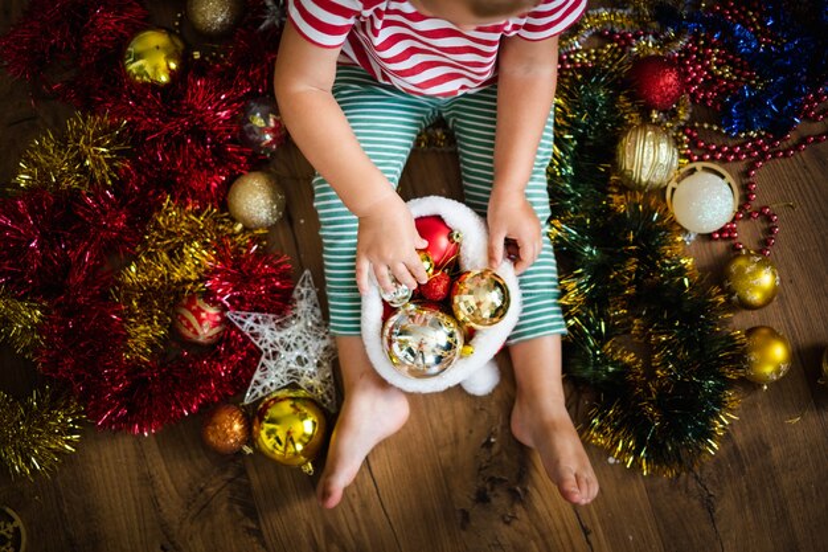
Where along the depth axis is the glitter star ornament seen at <291, 347>, counting from the camera? In meters, please. Digits only.

1.067

Estimate the distance from the camera to the green tinsel garland seen at <632, 295>. In meters, please. Digits only.

1.059

Could you estimate how far pixel <177, 261> is from the camera? In meters, please. Digits only.

1.063

